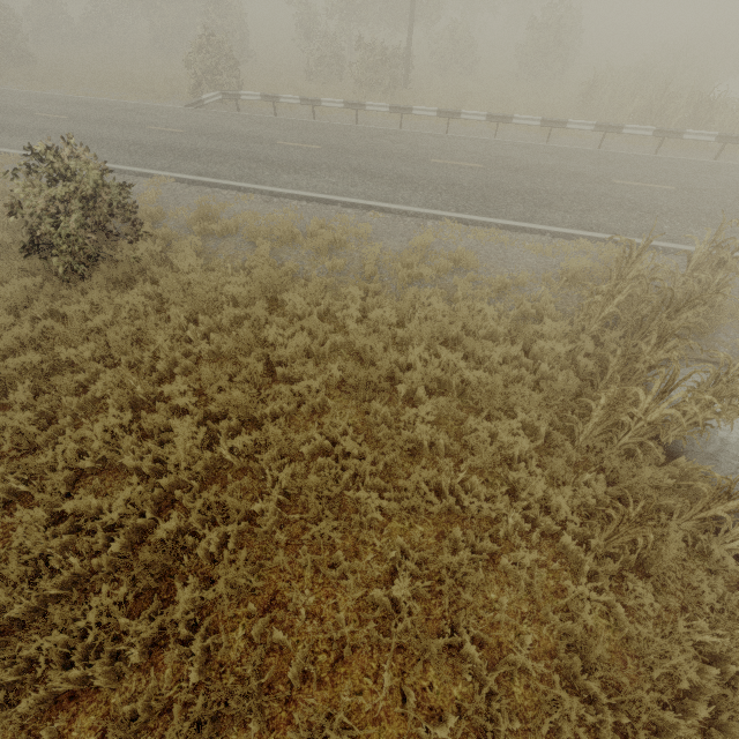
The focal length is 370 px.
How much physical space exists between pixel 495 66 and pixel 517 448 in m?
29.7

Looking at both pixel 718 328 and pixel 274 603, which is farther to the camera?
pixel 718 328

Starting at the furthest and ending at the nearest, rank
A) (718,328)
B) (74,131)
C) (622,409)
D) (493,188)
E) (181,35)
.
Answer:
(181,35), (74,131), (493,188), (718,328), (622,409)

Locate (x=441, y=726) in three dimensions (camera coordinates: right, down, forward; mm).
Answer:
(675, 3344, 3457)

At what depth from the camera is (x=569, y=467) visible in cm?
550

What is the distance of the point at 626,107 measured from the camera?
50.2 feet

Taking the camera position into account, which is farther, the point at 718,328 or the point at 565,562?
the point at 718,328

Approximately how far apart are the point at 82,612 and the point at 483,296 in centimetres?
807

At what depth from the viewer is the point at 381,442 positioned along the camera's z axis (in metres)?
5.74

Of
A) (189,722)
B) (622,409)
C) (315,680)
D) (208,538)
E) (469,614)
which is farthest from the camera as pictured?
(622,409)

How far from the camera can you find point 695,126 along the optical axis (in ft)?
47.6

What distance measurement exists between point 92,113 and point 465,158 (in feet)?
53.8

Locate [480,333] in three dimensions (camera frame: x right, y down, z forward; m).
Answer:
(2.13, -0.70, 7.08)

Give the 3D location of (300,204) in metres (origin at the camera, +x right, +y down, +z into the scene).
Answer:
(-2.03, -4.86, 10.91)

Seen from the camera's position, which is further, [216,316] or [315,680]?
[216,316]

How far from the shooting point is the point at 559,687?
3.44m

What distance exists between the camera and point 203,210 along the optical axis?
9.31 m

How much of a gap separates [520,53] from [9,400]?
97.5 feet

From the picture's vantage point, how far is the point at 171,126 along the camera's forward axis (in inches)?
596

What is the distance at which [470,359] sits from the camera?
6727mm

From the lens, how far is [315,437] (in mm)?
5496

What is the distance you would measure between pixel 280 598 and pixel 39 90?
29.1 metres

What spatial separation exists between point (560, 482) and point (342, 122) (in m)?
17.6
